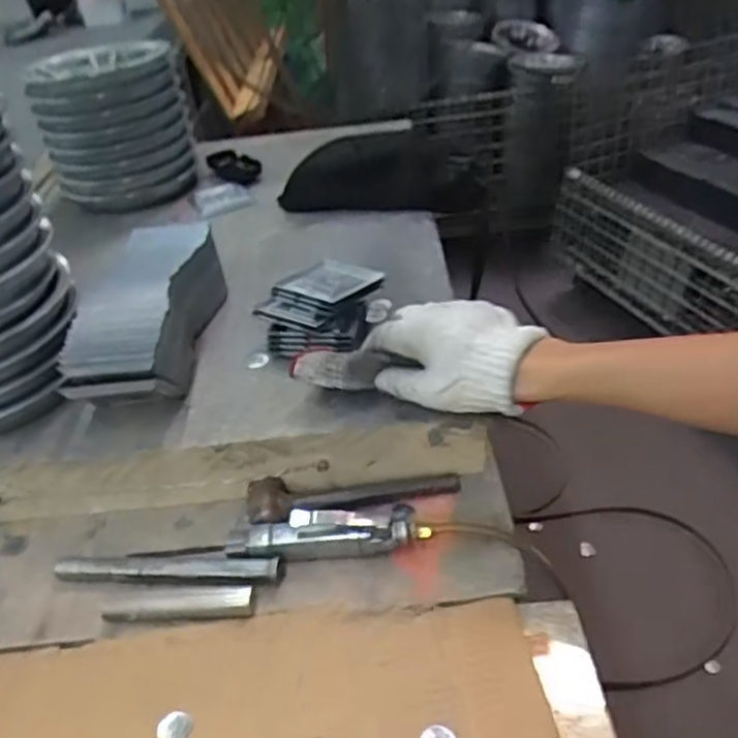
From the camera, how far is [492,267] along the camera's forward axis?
89.97 inches

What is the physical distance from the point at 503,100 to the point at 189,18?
3.750 feet

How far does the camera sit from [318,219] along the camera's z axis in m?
0.990

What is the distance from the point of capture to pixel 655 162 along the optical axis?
185.5 centimetres

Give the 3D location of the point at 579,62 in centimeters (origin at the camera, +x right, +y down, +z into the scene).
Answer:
(58.5, -85.3, 198.2)

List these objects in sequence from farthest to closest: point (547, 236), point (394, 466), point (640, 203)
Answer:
point (547, 236), point (640, 203), point (394, 466)

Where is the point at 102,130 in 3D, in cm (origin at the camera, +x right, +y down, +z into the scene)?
(-41.9, -37.5, 112.2)

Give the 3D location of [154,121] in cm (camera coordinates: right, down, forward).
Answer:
(-34.3, -39.6, 113.8)

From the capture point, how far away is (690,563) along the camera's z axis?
51.55 inches

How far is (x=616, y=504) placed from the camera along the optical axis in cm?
139.5

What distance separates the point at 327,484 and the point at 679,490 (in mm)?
930

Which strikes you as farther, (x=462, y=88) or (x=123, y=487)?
(x=462, y=88)

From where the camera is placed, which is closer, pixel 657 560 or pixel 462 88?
pixel 657 560

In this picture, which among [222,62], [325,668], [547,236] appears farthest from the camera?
[222,62]

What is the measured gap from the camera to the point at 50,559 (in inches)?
25.33

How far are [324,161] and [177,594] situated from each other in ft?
2.303

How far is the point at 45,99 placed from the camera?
41.88 inches

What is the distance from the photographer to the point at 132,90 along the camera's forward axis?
1.092m

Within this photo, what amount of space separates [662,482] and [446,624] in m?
0.936

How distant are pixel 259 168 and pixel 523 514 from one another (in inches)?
32.64

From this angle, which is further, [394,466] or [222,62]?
[222,62]

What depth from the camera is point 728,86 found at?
5.781 ft

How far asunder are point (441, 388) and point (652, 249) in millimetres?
1285
